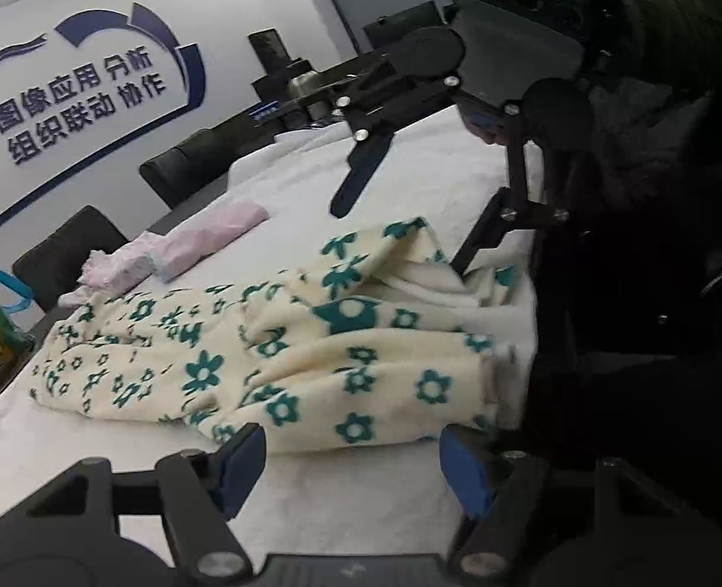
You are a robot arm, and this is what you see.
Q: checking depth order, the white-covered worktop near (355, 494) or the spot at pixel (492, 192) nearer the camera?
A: the white-covered worktop near (355, 494)
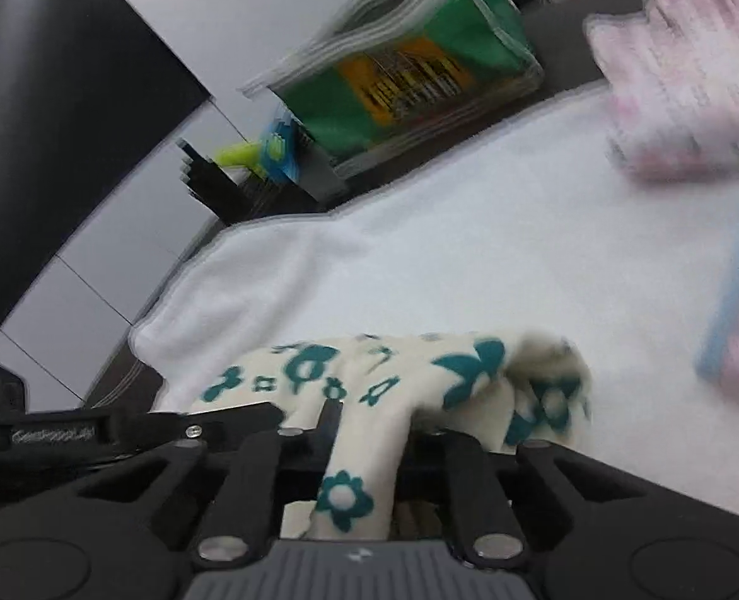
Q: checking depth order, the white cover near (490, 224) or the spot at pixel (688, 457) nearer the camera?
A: the spot at pixel (688, 457)
